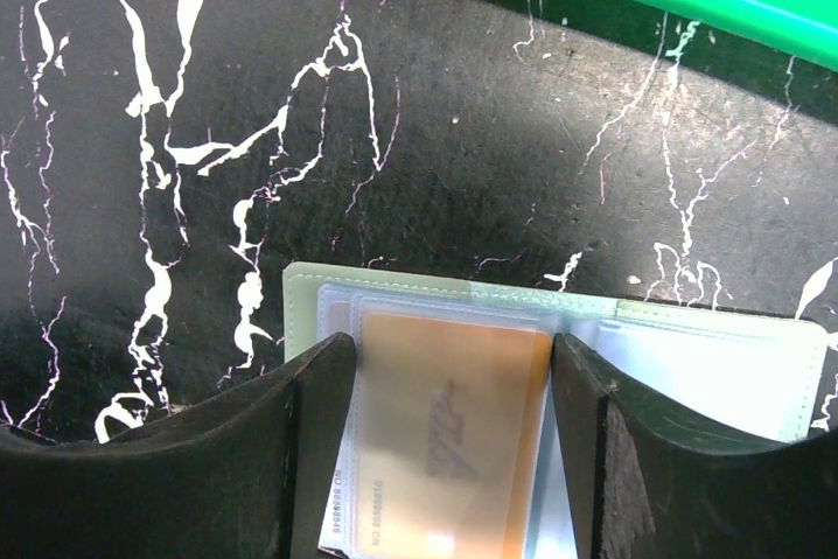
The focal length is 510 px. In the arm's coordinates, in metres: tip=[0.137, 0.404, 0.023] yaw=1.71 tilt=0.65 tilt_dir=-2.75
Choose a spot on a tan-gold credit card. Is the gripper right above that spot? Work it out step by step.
Tan-gold credit card: at (452, 376)
Going straight down, the gripper lands at: (450, 343)
Gap right in the picture ≈ 0.000 m
Gap up in the picture ≈ -0.011 m
Picture right, in the arm's axes = (cos(yaw), sin(yaw)) = (cos(1.71), sin(1.71)) = (-0.139, 0.990)
Picture up, in the arm's axes = (-sin(yaw), cos(yaw)) = (-0.990, -0.139)
Move = gap right · picture right + gap up · picture up = 0.000 · (-0.139, 0.990) + (-0.011) · (-0.990, -0.139) = (0.011, 0.002) m
New position = tip + move = (0.137, 0.404) + (0.011, 0.002) = (0.148, 0.406) m
Length of the move = √(0.011² + 0.002²) = 0.011 m
Lined up (within 0.02 m)? 0.011 < 0.02, so yes
